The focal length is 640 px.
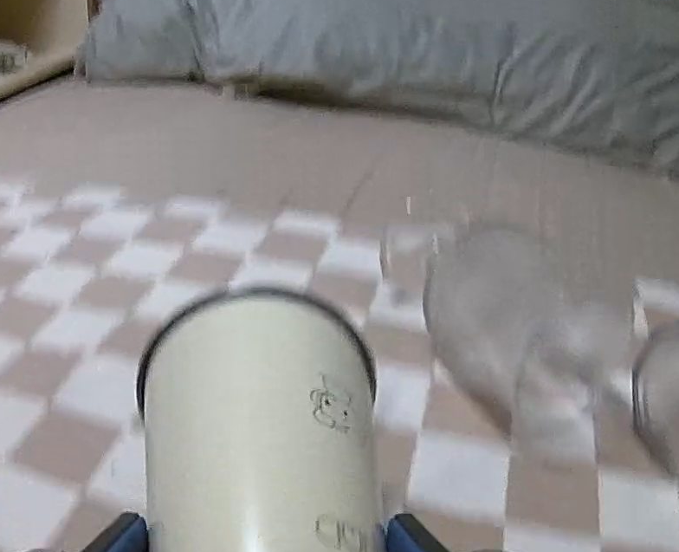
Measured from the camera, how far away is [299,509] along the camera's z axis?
4.47 inches

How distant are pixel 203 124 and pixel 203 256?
504 mm

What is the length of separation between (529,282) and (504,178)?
53.7 cm

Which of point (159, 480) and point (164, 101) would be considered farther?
point (164, 101)

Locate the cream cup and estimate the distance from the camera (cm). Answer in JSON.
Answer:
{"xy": [263, 459], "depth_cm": 12.2}

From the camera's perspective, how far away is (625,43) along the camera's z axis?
883mm

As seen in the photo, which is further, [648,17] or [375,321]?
[648,17]

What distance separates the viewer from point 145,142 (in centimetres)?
77.0

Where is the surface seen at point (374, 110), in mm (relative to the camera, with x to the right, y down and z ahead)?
(56, -253, 962)

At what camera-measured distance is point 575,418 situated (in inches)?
11.07

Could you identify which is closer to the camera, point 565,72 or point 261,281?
point 261,281

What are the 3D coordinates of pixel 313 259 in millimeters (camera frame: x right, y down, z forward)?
(-16, -10, 389)

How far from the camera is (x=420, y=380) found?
0.298 meters

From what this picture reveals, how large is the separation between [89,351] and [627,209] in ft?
2.140

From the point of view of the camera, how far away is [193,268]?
0.374m

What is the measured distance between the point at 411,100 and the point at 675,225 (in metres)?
0.419

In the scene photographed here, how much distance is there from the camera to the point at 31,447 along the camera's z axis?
24.0 centimetres

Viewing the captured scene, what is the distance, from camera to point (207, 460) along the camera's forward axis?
4.87 inches
